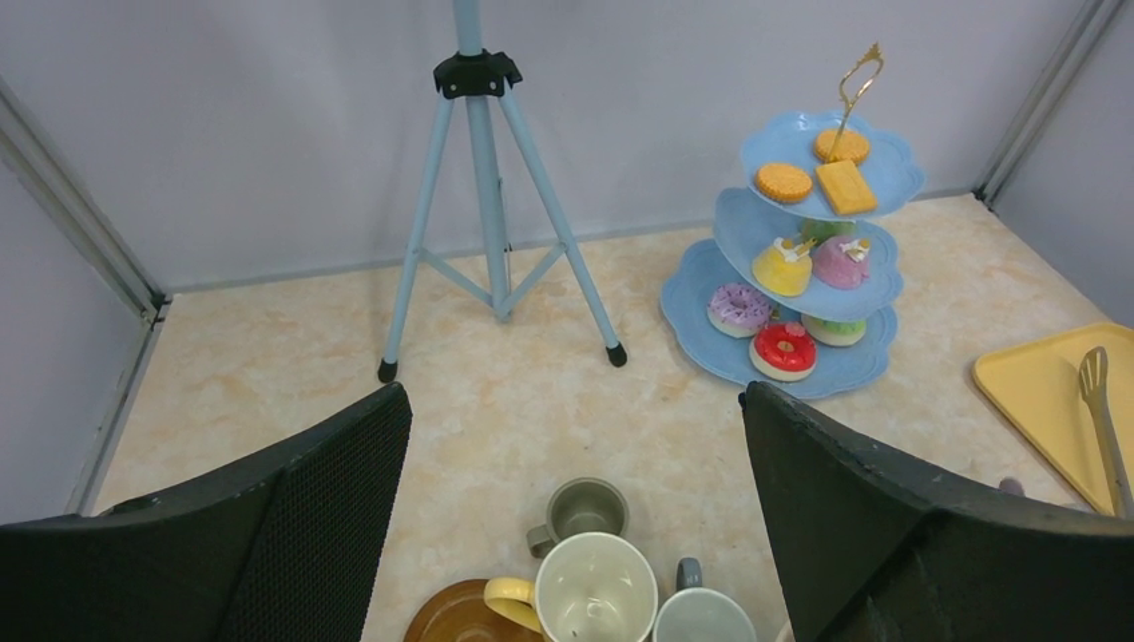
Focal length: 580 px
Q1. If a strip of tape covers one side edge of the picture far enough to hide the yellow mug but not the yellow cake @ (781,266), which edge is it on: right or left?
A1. left

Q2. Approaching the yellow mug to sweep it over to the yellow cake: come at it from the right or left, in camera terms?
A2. left

